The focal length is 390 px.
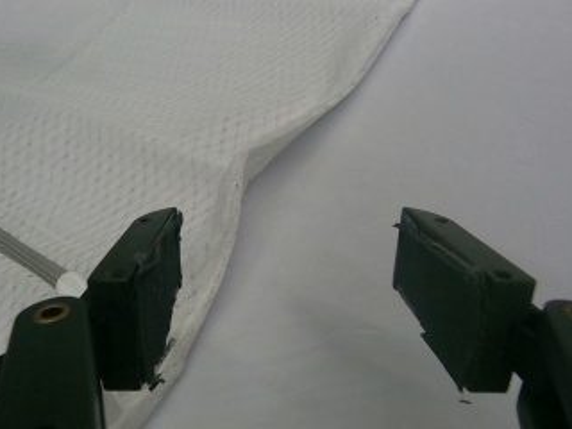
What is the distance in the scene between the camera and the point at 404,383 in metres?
0.132

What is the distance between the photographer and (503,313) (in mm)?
71

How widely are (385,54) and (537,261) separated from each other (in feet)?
0.433

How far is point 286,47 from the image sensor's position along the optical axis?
0.233 metres

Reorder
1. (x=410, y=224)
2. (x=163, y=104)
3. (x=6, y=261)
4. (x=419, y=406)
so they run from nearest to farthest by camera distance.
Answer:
(x=410, y=224)
(x=419, y=406)
(x=6, y=261)
(x=163, y=104)

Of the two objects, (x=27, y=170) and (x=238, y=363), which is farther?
(x=27, y=170)

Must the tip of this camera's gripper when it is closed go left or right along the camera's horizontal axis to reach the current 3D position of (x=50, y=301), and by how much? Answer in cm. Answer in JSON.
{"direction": "left", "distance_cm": 4.3}

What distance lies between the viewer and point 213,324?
0.476 feet

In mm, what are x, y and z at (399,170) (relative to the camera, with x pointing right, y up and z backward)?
(50, 19, -177)

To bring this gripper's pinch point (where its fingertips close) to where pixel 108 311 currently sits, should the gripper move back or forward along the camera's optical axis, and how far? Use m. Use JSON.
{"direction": "back", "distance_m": 0.046}

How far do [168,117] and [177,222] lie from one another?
129 millimetres

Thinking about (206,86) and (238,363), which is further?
(206,86)

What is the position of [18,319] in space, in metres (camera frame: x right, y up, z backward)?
(-0.046, -0.018, -0.062)

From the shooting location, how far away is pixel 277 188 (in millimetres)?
176

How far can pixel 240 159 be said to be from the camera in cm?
18.3

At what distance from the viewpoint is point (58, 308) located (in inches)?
2.61

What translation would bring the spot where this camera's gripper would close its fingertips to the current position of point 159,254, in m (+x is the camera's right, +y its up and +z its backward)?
(-0.026, -0.002, 0.032)

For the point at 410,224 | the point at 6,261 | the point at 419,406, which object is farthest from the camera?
the point at 6,261

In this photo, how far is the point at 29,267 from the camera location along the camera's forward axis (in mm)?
164

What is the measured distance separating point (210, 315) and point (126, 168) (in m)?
0.092

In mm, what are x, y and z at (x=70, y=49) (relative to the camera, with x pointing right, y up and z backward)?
(-149, 115, -256)

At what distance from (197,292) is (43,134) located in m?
0.139

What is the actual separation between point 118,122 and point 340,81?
123mm

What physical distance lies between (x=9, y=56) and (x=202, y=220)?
21.4 cm

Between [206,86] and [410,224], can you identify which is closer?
[410,224]

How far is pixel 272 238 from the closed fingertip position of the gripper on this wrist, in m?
0.051

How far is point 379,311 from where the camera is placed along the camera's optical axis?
0.145 m
